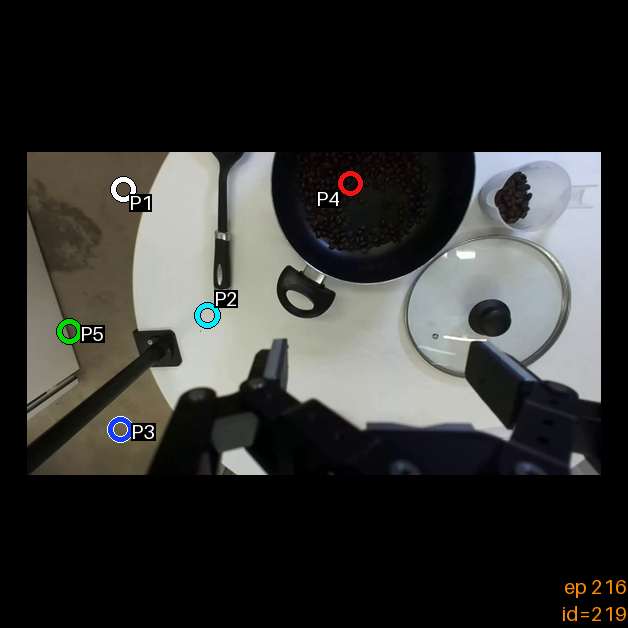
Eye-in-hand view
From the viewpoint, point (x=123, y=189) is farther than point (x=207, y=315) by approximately 74.5cm.
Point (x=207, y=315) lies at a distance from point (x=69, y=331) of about 147.6cm.
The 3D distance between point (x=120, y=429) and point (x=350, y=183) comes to 196.0cm.
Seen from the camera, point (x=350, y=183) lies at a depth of 50.8cm.
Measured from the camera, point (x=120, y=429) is 185.0cm away.
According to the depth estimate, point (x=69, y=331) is 167.3cm from the camera.
